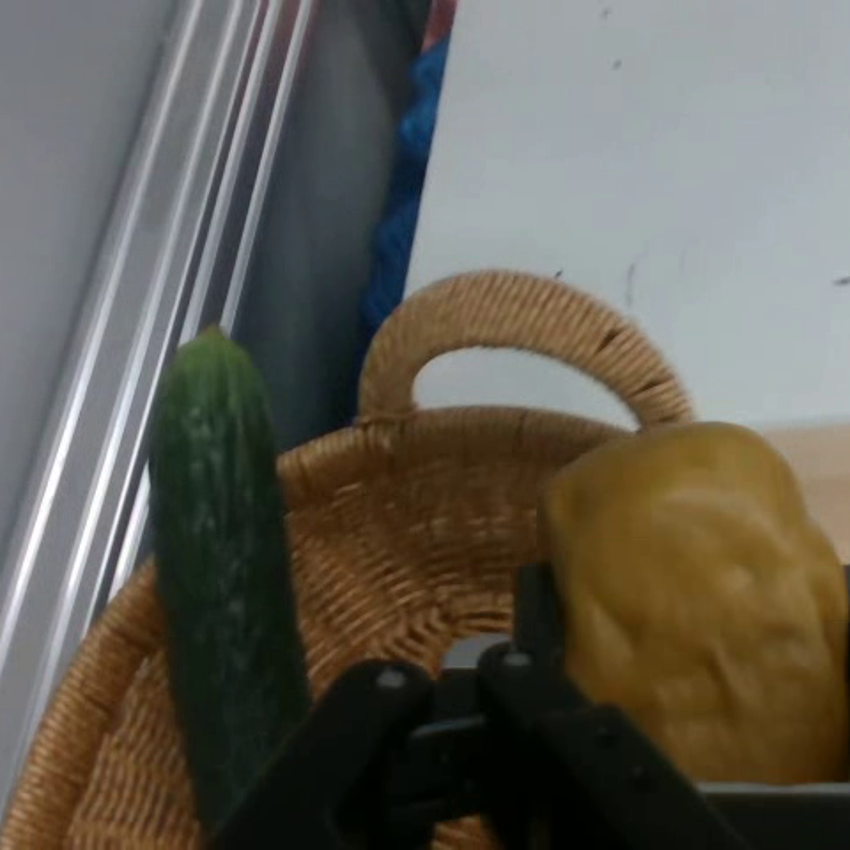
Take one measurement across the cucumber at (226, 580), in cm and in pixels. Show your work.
True size ≈ 3.4 cm
Edges: (157, 589), (289, 572)
Size in pixels = √((289 - 157)² + (589 - 572)²) = 133 px
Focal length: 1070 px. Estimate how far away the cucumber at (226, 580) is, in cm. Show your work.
Depth = focal length · true size / size in pixels = 1070 · 3.4 / 133 = 27.4 cm
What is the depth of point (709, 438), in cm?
17.0
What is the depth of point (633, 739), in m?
0.11
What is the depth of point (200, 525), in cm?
27.9
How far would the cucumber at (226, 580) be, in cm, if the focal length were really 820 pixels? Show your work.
Depth = focal length · true size / size in pixels = 820 · 3.4 / 133 = 21.0 cm
